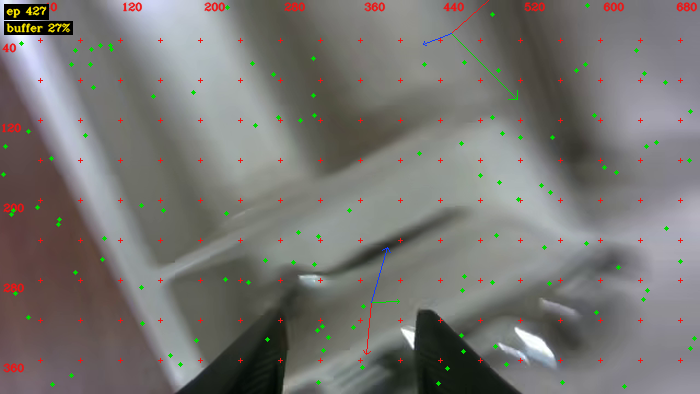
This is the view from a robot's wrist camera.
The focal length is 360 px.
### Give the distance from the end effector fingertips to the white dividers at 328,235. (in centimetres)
13.4 cm.

